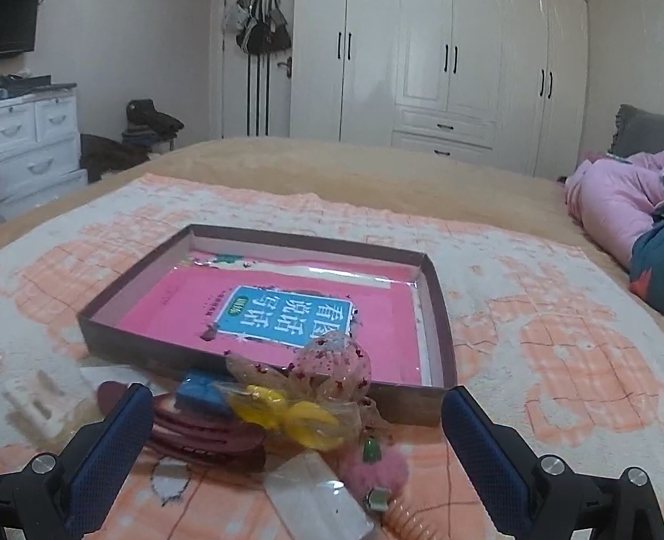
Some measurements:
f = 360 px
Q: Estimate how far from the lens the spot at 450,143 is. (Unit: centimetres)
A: about 246.7 cm
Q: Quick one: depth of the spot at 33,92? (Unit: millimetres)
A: about 954 mm
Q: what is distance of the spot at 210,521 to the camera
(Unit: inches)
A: about 5.7 in
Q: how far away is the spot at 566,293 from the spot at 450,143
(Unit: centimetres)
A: about 233.6 cm
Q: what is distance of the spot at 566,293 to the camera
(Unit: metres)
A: about 0.426 m
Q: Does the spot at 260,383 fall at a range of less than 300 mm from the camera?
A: yes
